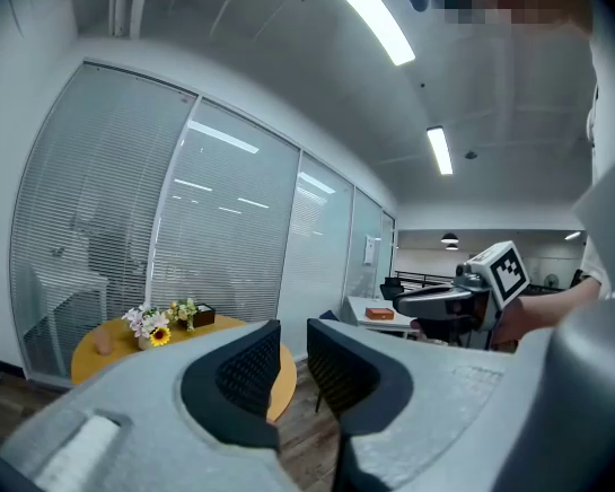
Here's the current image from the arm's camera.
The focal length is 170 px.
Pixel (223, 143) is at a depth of 1.174 meters.
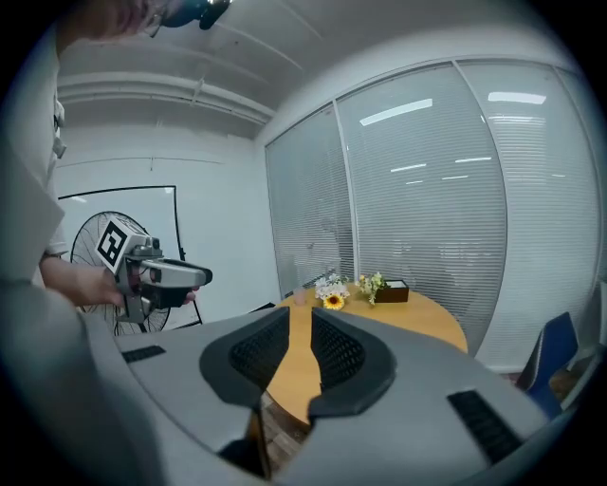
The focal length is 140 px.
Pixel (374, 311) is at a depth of 0.694 meters.
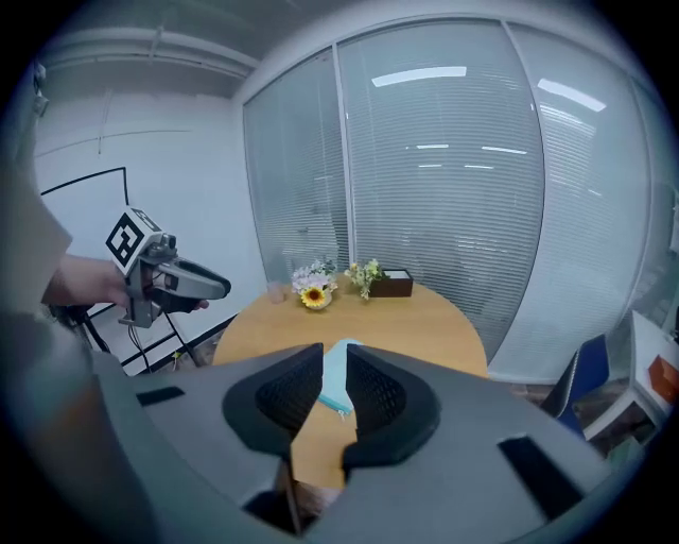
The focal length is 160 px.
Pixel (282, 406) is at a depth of 0.067 meters.
